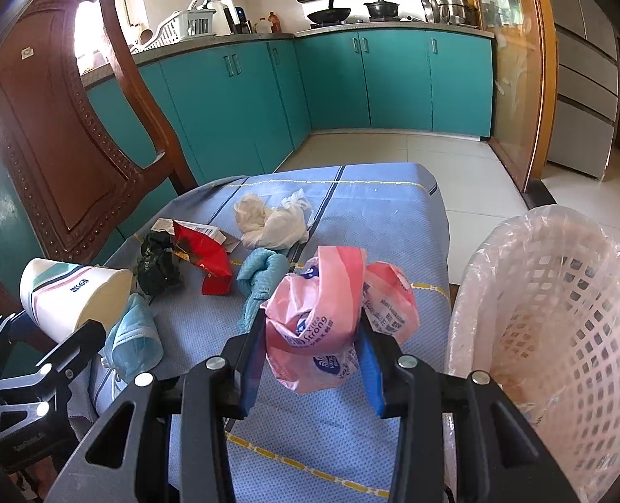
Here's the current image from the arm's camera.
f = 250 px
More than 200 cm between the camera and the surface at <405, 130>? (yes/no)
no
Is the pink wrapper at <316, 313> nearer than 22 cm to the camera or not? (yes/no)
yes
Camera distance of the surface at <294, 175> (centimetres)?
roughly 36.8 cm
